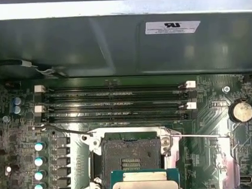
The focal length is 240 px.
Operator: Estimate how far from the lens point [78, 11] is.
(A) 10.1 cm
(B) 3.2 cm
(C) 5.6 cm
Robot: A
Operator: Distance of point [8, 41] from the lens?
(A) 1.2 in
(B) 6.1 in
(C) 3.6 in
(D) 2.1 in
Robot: B
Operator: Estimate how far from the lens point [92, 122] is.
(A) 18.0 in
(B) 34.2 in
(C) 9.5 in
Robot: C
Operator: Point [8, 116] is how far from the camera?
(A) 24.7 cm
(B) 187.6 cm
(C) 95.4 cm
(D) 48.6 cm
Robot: A
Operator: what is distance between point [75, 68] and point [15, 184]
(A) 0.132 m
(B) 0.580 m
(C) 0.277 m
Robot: A
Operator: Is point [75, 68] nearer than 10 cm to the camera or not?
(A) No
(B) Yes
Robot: A
